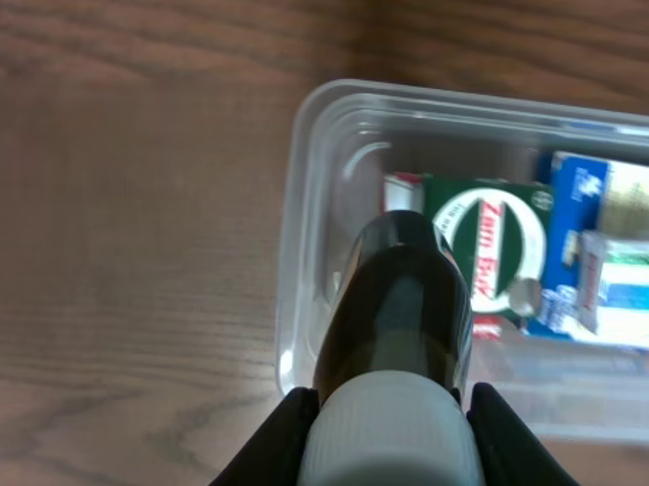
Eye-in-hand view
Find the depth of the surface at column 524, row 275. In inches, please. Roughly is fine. ~8 in
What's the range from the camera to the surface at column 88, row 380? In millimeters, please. ~299 mm
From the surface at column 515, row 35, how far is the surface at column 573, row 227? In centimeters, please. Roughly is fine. ~11 cm
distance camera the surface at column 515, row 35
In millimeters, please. ~252 mm
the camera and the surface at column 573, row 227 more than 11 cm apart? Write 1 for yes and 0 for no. 1
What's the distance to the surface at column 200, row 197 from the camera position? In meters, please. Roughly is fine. ~0.28 m
